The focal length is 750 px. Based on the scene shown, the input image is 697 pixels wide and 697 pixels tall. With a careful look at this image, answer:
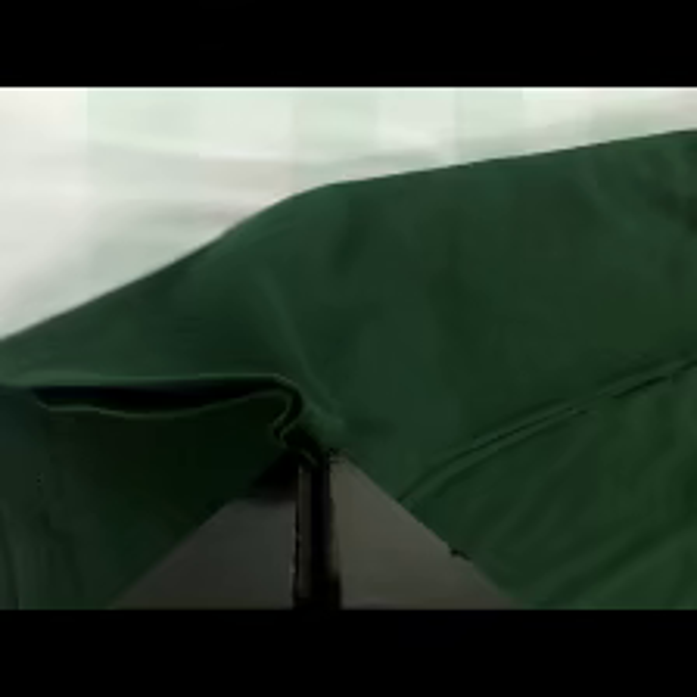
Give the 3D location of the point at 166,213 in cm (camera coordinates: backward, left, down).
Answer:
(-28.4, 6.0, -5.6)

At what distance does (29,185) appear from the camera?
0.864 ft

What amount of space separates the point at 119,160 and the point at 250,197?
5.2 centimetres

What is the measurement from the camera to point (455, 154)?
33.9cm

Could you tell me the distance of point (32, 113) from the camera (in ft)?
0.868

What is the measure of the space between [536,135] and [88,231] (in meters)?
0.215

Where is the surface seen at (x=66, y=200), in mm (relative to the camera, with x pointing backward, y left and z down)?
(-269, 93, -58)

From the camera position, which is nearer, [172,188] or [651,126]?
[172,188]

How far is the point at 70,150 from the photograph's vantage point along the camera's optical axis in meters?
0.270

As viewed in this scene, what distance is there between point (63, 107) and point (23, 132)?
1.7 centimetres

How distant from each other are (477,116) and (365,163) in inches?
2.54

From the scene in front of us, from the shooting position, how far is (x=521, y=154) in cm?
35.4

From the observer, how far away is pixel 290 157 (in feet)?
1.002

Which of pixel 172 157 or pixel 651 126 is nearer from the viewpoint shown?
pixel 172 157

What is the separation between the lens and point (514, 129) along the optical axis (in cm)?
35.2

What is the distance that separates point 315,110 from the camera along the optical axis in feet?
1.018

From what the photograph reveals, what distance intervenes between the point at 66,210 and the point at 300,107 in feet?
0.342

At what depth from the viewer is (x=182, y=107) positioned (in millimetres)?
287

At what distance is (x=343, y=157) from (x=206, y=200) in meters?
0.064

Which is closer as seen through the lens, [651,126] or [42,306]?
[42,306]

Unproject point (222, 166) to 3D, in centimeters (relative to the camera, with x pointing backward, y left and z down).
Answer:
(-29.3, 4.0, -7.6)
